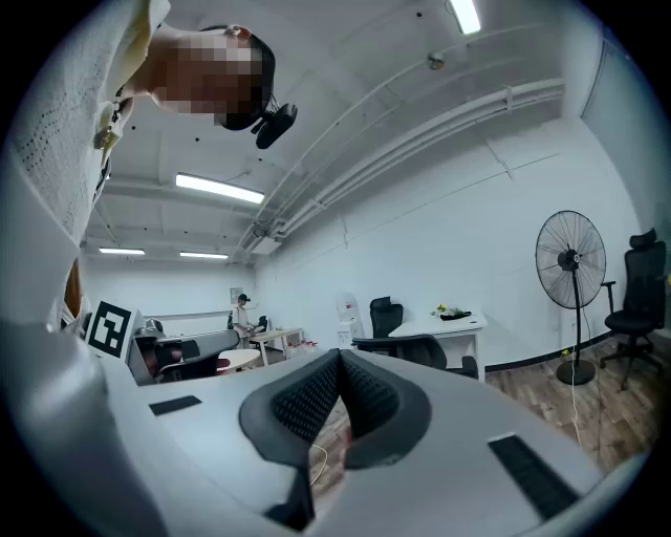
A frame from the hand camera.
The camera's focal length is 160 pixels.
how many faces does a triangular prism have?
five faces
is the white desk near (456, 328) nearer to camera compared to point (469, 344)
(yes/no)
yes
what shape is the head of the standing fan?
round, like a circle
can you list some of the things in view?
a standing fan, office chairs, desks, ceiling lights, pipes and people
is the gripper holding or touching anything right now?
it doesn't look like it's holding anything.
